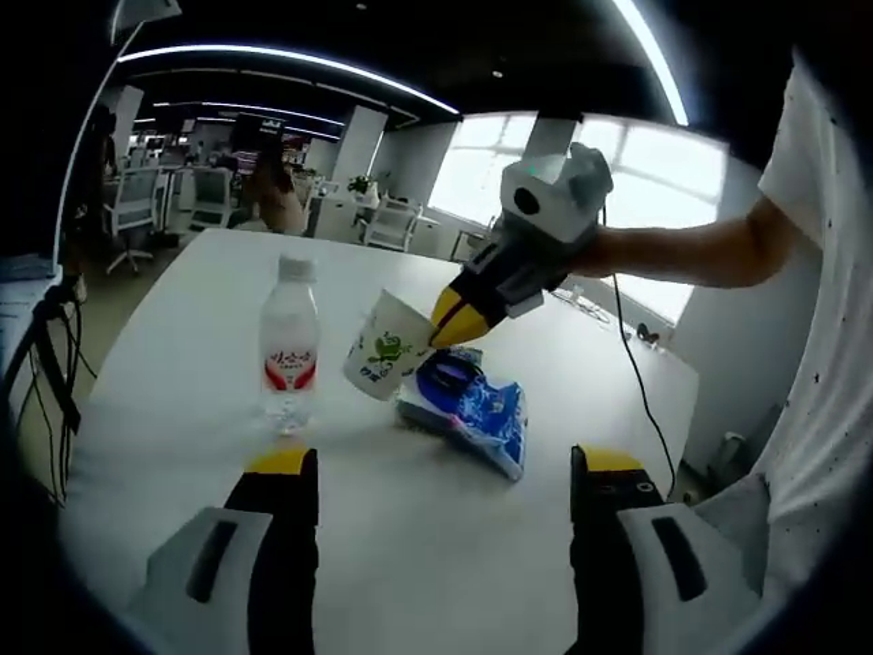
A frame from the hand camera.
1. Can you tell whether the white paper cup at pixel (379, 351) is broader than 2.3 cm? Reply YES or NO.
YES
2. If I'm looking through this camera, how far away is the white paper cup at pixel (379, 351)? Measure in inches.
8.9 in
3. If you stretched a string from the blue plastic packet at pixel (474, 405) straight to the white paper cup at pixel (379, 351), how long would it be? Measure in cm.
17.2 cm
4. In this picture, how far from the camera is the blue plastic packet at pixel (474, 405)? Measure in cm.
34.9 cm
